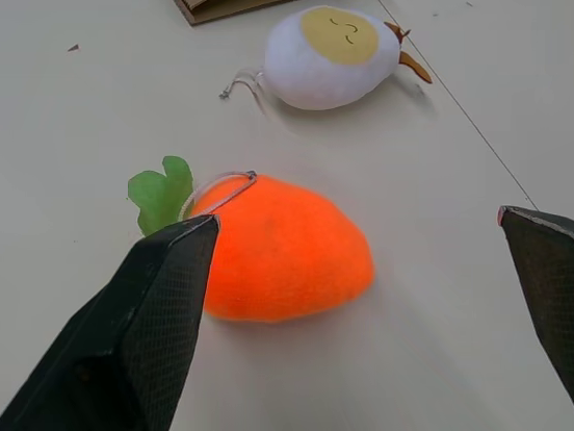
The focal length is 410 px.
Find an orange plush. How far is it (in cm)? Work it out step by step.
Location: (291, 258)
Edges: (286, 318), (299, 188)
Size in the image = sqrt((299 - 286)**2 + (318 - 188)**2) = 131 px
Physical size ~ 5.8 cm
Distance from the camera = focal length * physical size / size in the image = 410 * 5.8 / 131 = 18.2 cm
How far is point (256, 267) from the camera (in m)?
0.160
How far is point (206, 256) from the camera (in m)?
0.094
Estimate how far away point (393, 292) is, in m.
0.213
